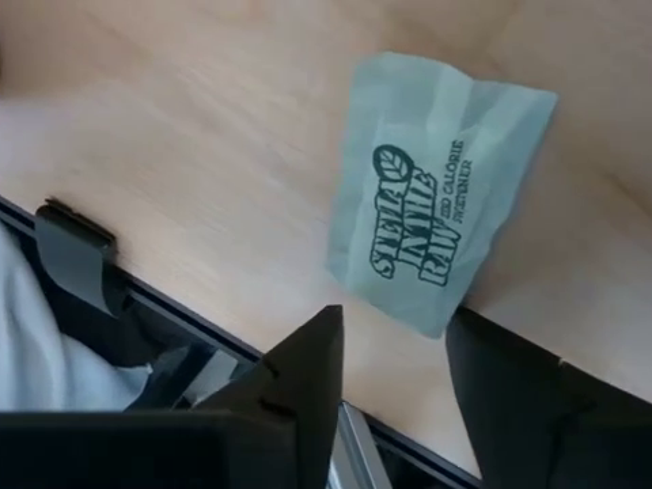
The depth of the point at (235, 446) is 3.7 centimeters.
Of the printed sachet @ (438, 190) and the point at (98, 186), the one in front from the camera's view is the printed sachet @ (438, 190).
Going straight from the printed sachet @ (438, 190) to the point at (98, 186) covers 9.5 centimeters.
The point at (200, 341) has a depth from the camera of 16.5 centimeters.
